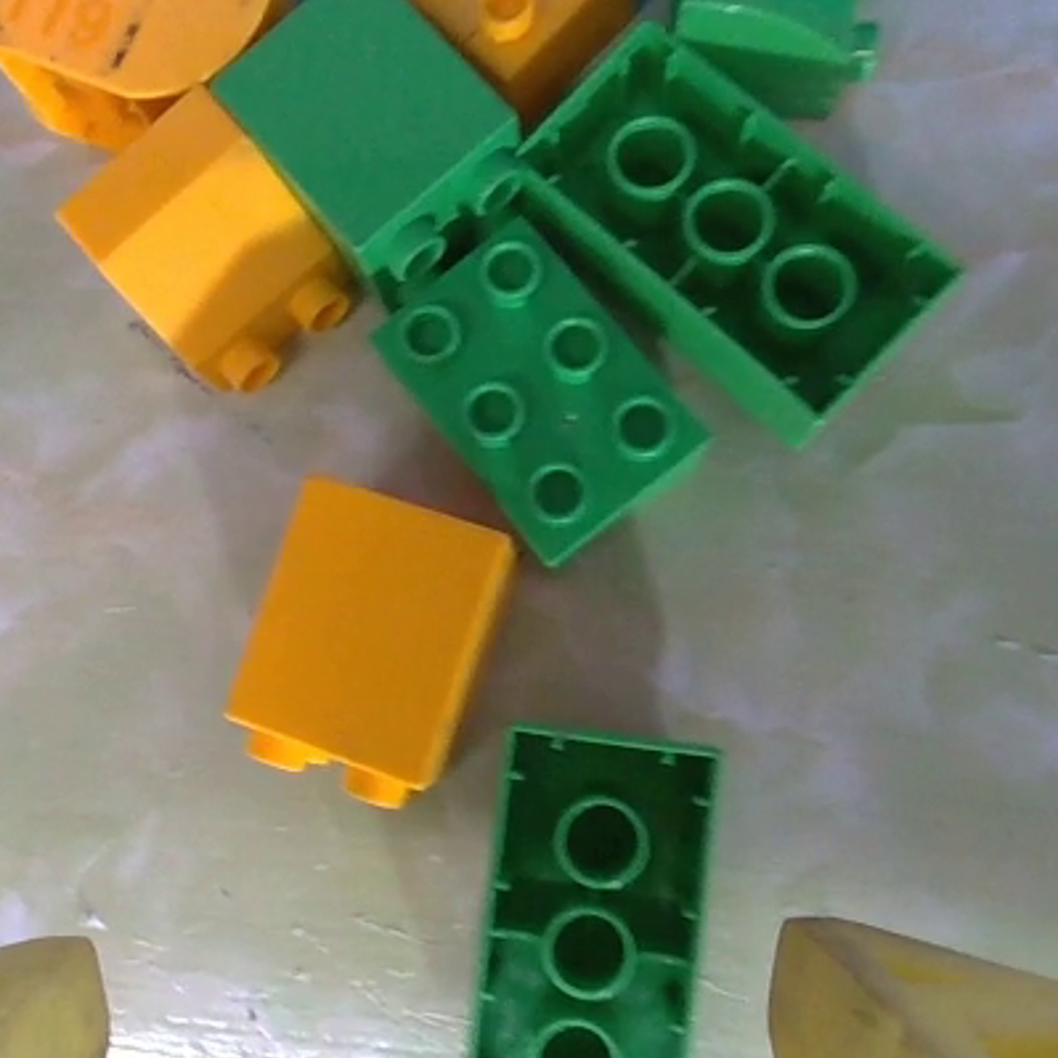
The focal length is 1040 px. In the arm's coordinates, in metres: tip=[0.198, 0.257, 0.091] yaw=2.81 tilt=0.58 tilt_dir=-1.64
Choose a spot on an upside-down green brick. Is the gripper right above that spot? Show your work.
Upside-down green brick: pixel (595, 955)
Where the gripper would land: (505, 869)
Offset right in the picture ≈ 0.013 m
Offset up in the picture ≈ -0.013 m
Picture right, in the arm's axes = (cos(yaw), sin(yaw)) = (cos(2.81), sin(2.81)) = (-0.946, 0.326)
Picture up, in the arm's axes = (-sin(yaw), cos(yaw)) = (-0.326, -0.946)
Move = offset right × picture right + offset up × picture up = 0.013 × (-0.946, 0.326) + (-0.013) × (-0.326, -0.946) = (-0.008, 0.017) m
Target = tip + move = (0.198, 0.257) + (-0.008, 0.017) = (0.190, 0.274) m
Length of the move = √((-0.008)² + 0.017²) = 0.019 m
Lined up (within 0.02 m)? 0.019 < 0.02, so yes
